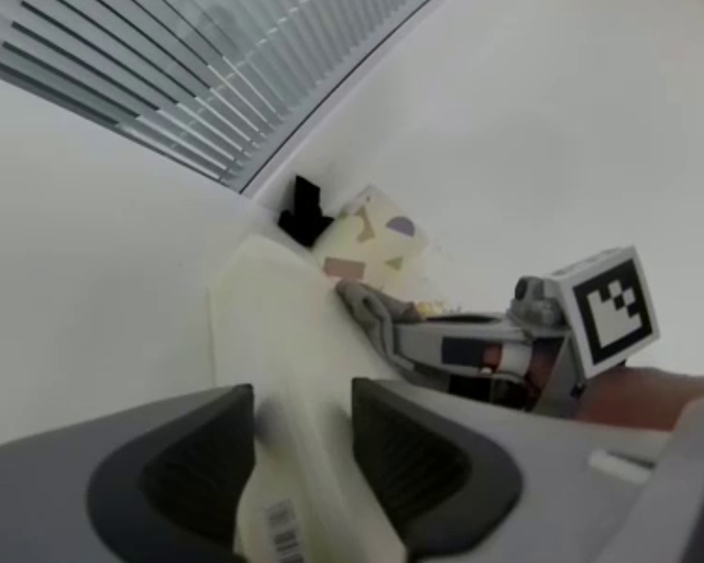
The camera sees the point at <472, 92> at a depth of 63 cm.
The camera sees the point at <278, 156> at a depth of 47 cm.
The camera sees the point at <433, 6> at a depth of 41 cm.
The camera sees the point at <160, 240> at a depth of 19 cm.
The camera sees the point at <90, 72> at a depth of 18 cm.
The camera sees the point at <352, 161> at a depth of 64 cm.
